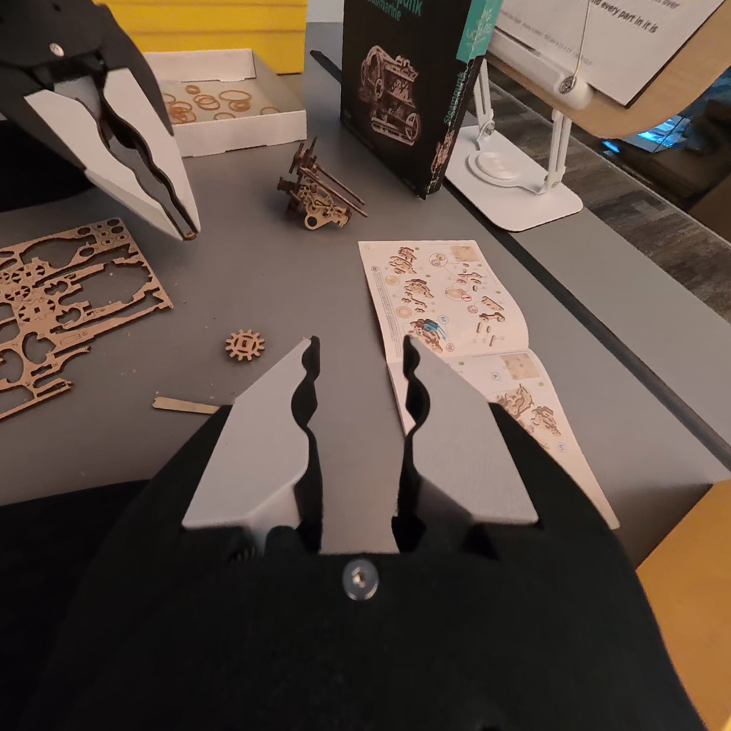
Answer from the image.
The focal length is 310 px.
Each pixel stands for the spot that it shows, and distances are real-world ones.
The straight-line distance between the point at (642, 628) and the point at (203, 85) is 662 mm.
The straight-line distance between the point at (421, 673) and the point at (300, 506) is 39 mm.
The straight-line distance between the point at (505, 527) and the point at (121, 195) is 294 mm.
